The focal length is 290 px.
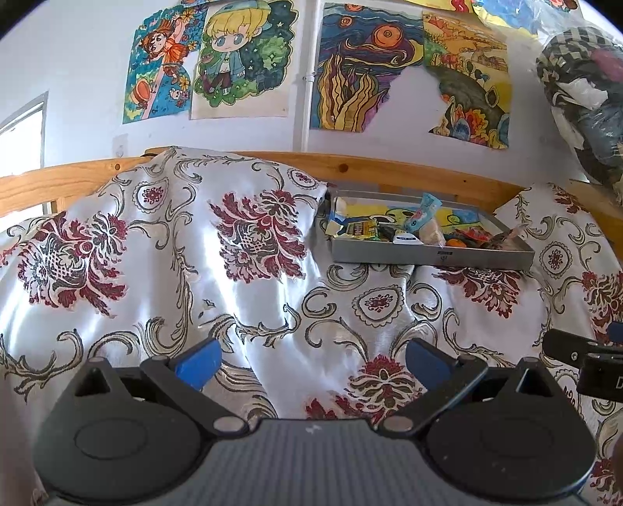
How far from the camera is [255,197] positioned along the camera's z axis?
43.9 centimetres

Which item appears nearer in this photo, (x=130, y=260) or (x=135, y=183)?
(x=130, y=260)

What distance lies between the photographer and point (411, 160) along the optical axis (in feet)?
2.119

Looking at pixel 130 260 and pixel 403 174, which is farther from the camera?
pixel 403 174

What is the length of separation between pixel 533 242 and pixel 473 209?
0.636 feet

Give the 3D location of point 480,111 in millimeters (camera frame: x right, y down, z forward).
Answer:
(434, -414, 577)

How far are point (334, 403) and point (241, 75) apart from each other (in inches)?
28.65

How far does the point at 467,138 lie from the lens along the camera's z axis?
610 millimetres

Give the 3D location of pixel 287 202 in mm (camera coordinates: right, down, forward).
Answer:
(-43, -108, 453)

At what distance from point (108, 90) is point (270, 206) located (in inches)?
29.83

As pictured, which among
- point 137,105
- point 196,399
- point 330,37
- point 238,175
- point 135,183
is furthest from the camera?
point 137,105

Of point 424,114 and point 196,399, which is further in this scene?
point 424,114

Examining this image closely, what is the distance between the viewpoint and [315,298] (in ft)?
1.233

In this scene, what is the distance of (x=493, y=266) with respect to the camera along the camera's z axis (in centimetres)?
39.8

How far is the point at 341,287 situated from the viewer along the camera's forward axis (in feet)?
1.300

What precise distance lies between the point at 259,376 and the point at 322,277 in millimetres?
202

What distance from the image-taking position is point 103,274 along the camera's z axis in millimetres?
256

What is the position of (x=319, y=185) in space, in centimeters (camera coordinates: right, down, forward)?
(1.0, -16.6, 54.7)

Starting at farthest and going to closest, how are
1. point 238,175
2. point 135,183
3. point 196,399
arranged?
point 238,175, point 135,183, point 196,399

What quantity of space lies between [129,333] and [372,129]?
2.121ft

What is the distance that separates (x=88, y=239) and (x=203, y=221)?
0.150 metres

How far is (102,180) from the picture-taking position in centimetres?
41.8

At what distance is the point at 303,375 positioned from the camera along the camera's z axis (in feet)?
0.859
